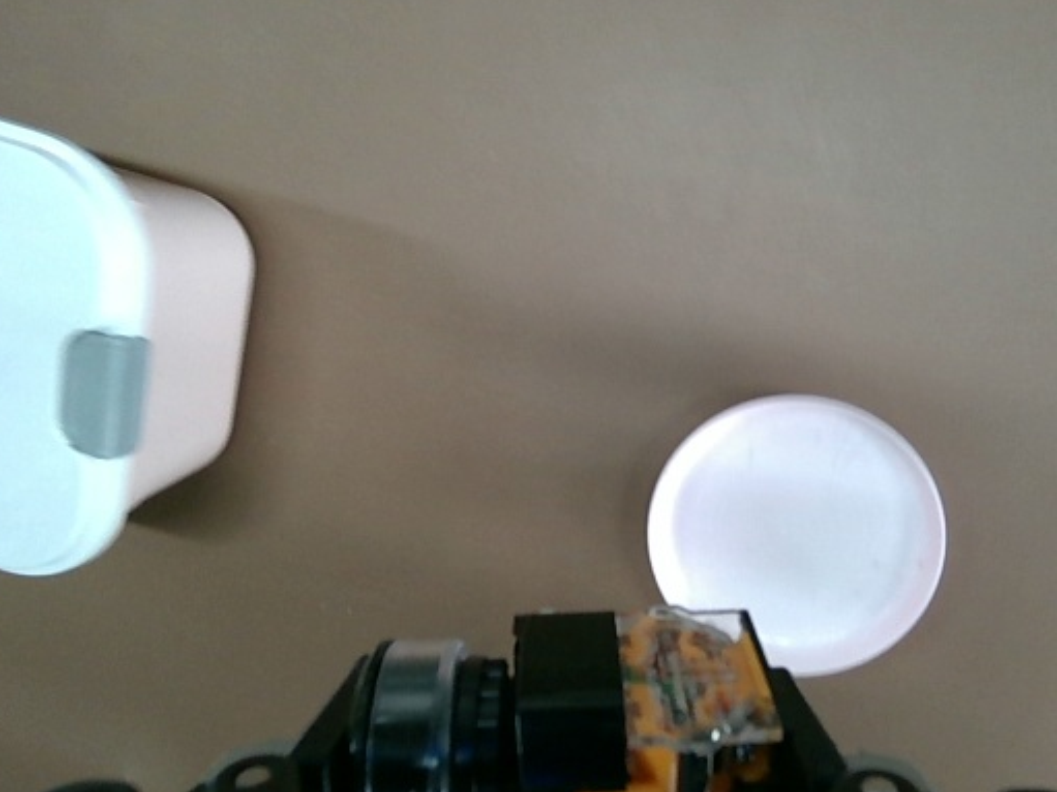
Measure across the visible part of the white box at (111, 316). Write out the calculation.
Actual span ≈ 19.8 cm
Edge pixels: (111, 170), (111, 542)
Apparent span = 542 − 170 = 372 px
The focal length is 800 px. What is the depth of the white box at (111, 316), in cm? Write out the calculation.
Distance = focal length × actual span ÷ apparent span = 800 × 19.8 ÷ 372 = 42.6 cm
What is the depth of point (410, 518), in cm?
56.2
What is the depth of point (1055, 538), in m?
0.499
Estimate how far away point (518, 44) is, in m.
0.489
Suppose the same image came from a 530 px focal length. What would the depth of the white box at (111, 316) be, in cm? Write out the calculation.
Distance = focal length × actual span ÷ apparent span = 530 × 19.8 ÷ 372 = 28.2 cm
